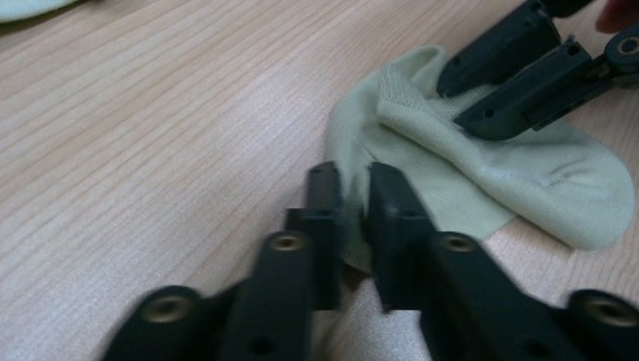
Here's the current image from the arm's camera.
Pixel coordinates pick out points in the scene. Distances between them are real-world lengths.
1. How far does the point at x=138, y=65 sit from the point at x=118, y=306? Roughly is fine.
92 mm
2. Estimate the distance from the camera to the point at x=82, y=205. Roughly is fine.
105 mm
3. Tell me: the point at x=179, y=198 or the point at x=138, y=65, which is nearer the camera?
the point at x=179, y=198
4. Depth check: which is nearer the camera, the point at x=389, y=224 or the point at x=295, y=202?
the point at x=389, y=224
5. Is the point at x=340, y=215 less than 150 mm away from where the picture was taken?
yes
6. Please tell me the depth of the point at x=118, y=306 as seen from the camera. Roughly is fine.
93 mm
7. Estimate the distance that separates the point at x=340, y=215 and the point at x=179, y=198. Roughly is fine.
59 mm
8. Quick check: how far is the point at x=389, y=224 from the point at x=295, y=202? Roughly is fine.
47 mm
